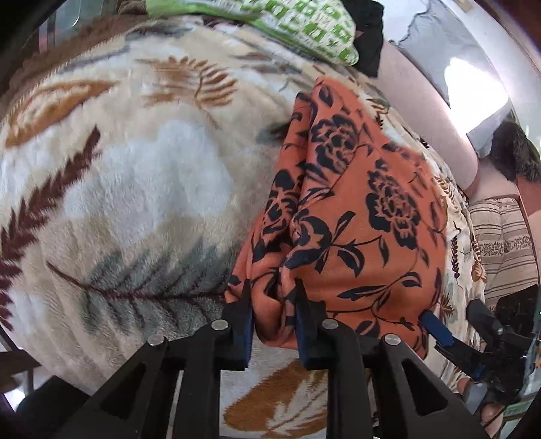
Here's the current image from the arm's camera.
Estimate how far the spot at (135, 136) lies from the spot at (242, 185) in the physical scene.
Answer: 3.9 inches
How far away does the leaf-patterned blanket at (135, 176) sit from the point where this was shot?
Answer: 4.8 inches
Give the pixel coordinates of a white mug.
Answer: no white mug in this image
